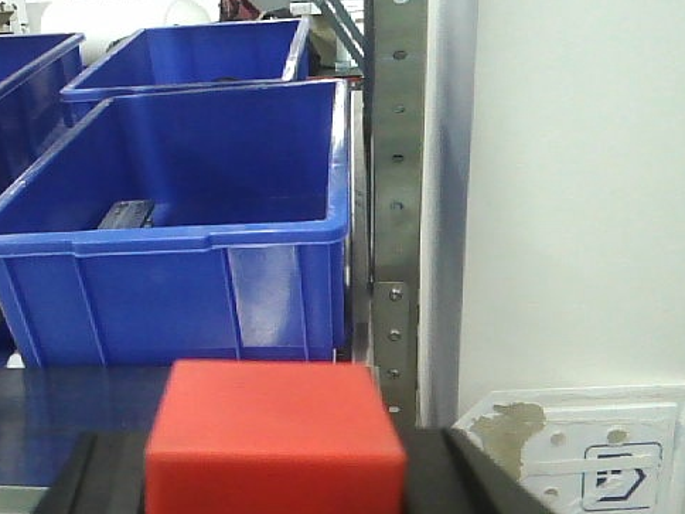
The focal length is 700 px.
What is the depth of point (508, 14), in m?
0.694
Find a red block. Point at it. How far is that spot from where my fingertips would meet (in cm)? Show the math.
Where the fingertips would meet: pixel (268, 463), depth ≈ 12.0 cm
Red block: pixel (275, 470), depth ≈ 8.2 cm
Ahead = object depth − fingertip depth = 8.2 − 12.0 = -3.8 cm
Right of the fingertips ≈ 0.1 cm
Down from the fingertips ≈ -0.9 cm
Total distance = √(ahead² + right² + down²) = √((-3.8)² + 0.1² + (-0.9)²) = 3.9 cm
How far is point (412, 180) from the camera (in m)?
0.687
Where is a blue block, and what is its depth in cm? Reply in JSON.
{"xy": [234, 276], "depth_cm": 61.2}
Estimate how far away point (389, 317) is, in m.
0.725
